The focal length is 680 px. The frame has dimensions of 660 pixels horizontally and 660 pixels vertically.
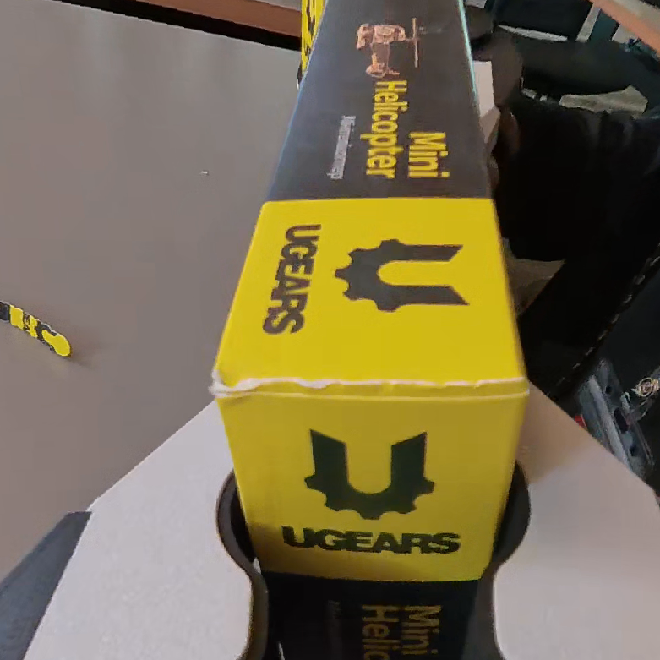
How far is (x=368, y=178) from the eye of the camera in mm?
111

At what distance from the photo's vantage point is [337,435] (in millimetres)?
80

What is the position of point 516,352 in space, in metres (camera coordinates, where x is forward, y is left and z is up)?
(0.078, -0.022, -0.003)

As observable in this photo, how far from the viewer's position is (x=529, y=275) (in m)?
0.489

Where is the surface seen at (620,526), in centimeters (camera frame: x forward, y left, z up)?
(8.4, -3.8, -2.6)

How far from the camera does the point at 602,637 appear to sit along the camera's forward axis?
0.224ft

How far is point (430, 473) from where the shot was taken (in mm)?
83

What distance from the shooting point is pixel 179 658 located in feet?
0.226

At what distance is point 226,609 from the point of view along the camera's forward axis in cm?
7.5

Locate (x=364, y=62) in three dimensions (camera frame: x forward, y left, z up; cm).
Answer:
(14.7, -0.8, 5.2)

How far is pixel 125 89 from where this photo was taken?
0.617 metres

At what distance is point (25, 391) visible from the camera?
30.3 centimetres
